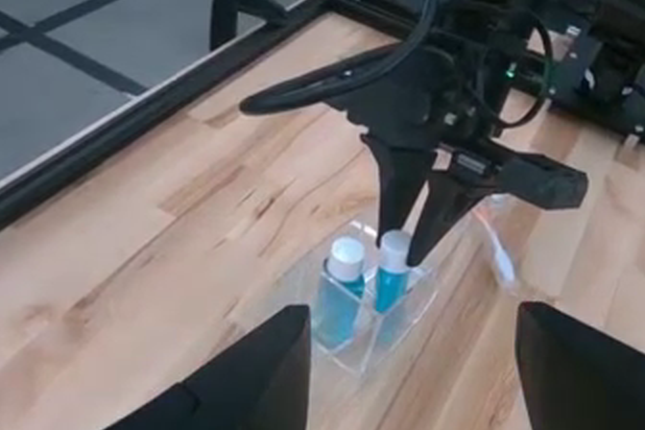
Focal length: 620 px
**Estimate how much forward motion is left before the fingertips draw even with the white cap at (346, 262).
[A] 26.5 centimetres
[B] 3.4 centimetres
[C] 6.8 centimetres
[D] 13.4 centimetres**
A

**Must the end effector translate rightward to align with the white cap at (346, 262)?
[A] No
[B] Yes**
A

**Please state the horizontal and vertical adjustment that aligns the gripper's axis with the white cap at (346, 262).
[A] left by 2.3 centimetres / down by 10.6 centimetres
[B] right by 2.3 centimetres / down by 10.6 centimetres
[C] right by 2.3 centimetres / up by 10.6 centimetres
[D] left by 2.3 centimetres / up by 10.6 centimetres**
A

